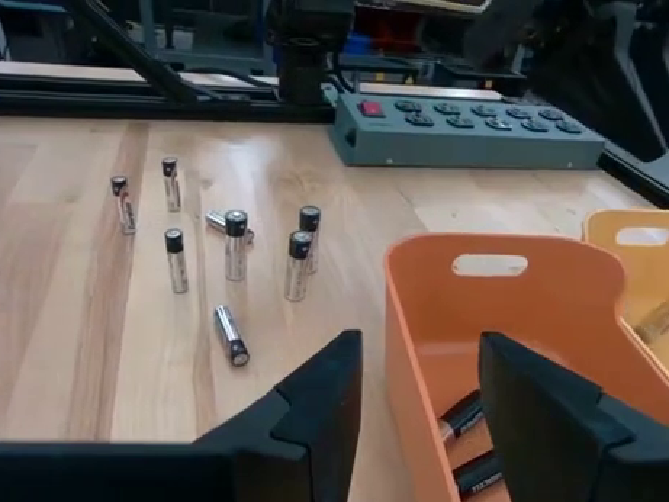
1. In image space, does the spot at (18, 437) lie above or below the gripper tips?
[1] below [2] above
[1]
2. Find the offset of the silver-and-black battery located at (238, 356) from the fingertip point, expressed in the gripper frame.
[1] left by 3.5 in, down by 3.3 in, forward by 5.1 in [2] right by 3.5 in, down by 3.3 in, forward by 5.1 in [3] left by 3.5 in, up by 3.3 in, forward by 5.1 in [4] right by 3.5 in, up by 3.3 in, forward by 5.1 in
[1]
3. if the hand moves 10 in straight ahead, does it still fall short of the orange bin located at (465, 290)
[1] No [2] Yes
[1]
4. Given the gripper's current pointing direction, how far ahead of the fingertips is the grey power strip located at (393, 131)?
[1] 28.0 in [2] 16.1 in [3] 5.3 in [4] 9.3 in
[2]
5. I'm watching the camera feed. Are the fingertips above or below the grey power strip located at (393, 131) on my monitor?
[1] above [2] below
[2]
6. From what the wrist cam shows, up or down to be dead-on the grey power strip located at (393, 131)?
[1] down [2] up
[2]
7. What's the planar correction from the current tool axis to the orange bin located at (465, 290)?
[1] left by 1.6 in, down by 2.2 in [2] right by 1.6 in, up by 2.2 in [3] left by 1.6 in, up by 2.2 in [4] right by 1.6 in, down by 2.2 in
[4]
